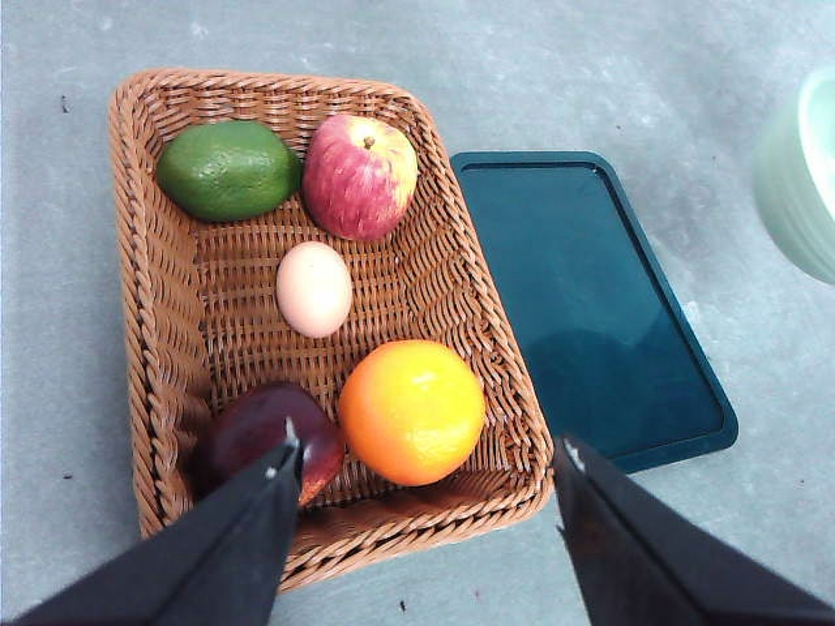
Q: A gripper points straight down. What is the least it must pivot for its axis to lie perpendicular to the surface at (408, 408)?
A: 15 degrees.
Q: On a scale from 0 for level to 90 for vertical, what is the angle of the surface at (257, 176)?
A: 52 degrees.
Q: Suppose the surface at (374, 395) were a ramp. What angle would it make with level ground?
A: 33 degrees.
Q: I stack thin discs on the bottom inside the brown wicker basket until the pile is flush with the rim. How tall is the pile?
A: 55 mm.
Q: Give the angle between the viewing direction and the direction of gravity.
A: 33 degrees.
